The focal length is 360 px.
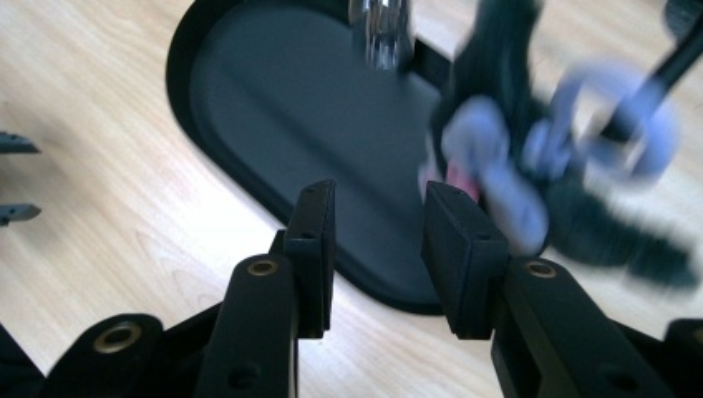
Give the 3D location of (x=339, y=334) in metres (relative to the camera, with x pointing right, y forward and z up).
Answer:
(-0.009, 0.260, -0.098)

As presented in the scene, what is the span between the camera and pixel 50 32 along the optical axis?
1.069 ft

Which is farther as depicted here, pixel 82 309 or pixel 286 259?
pixel 82 309

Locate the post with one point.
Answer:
[382, 32]

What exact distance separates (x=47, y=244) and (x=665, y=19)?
1.666ft

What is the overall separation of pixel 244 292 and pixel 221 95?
0.861ft

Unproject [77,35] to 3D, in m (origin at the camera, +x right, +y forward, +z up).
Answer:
(-0.246, 0.321, 0.146)

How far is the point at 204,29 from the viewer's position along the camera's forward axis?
28.6cm

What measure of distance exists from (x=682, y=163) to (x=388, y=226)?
198mm

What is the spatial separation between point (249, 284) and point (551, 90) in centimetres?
26.4

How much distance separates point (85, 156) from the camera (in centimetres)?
30.8

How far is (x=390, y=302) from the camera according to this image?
0.838 feet

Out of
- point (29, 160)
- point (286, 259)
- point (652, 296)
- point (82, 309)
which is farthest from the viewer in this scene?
point (29, 160)

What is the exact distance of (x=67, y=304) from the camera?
0.297 m

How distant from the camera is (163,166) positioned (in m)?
0.295

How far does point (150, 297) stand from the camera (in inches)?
11.27

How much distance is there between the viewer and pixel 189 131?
0.941 feet

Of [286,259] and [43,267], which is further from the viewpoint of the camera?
[43,267]
